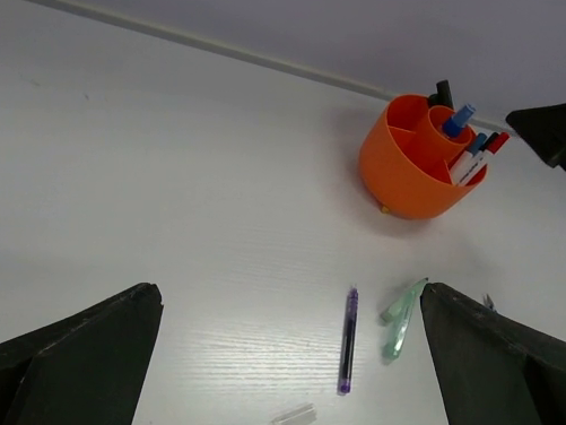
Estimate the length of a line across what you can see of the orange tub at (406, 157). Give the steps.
Real size ≈ 13.8 cm
Opposite edges: (379, 119), (460, 199)
Size in pixels = sqrt((460 - 379)^2 + (199 - 119)^2) = 114 px
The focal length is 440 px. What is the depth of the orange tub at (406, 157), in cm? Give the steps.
Distance from the camera = focal length * real size / size in pixels = 440 * 13.8 / 114 = 53.3 cm
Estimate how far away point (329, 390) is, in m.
0.423
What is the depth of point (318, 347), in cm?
44.1
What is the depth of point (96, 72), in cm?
50.7
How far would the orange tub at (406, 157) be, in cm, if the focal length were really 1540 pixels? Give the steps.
Distance from the camera = focal length * real size / size in pixels = 1540 * 13.8 / 114 = 186.4 cm
